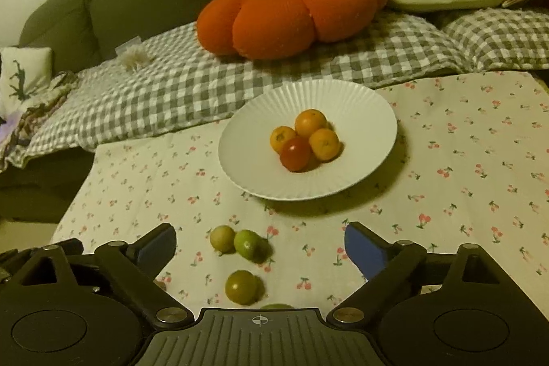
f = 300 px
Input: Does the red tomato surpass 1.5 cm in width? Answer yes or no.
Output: yes
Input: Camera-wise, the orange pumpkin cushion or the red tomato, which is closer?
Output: Between the red tomato and the orange pumpkin cushion, the nearer to the camera turns out to be the red tomato.
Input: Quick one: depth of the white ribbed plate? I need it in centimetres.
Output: The white ribbed plate lies at roughly 35.4 cm from the camera.
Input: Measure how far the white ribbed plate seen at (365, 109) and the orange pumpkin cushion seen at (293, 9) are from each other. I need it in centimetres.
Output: distance from the white ribbed plate to the orange pumpkin cushion is roughly 18.2 cm
